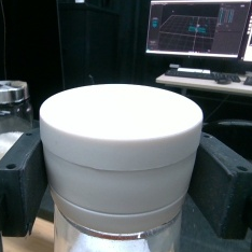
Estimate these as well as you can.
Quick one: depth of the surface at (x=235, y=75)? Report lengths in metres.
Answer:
1.727 metres.
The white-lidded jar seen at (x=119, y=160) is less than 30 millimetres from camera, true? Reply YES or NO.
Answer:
NO.
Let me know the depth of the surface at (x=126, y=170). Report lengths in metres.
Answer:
0.064 metres.
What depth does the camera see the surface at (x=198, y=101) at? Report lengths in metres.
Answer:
1.879 metres.
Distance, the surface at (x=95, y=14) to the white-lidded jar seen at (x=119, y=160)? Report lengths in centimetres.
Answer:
176.4 centimetres.
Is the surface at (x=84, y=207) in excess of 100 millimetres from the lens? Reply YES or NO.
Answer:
NO.
